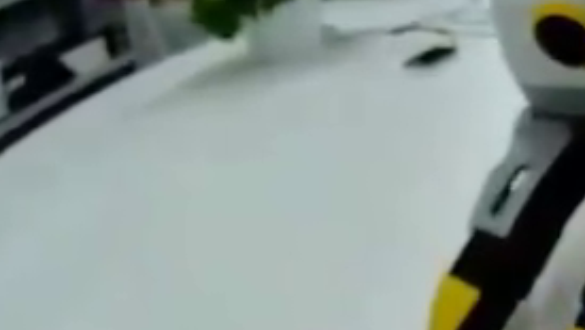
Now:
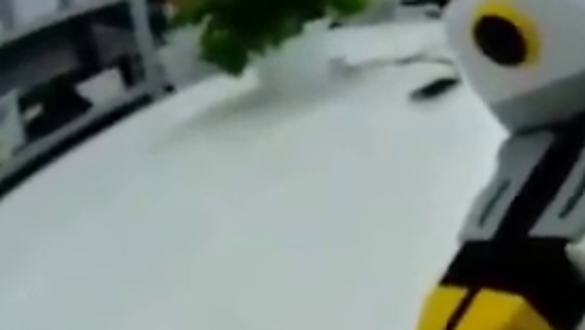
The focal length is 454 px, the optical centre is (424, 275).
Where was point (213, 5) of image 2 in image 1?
out of view
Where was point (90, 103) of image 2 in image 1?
[74, 73]
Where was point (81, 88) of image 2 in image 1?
[65, 58]
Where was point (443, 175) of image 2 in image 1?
[441, 140]
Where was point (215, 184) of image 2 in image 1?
[204, 146]
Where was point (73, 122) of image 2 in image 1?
[56, 91]
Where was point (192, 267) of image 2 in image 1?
[180, 228]
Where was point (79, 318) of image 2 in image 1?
[61, 283]
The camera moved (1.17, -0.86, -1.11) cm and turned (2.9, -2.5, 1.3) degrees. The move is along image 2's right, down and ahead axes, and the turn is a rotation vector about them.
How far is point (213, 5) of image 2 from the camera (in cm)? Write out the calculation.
Same point in image 1: out of view, so can't triangulate
Depth ~ 56.6 cm
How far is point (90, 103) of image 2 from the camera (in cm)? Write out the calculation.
Same point in image 1: (74, 73)
Lens distortion: too large to triangulate
Depth ~ 172.7 cm
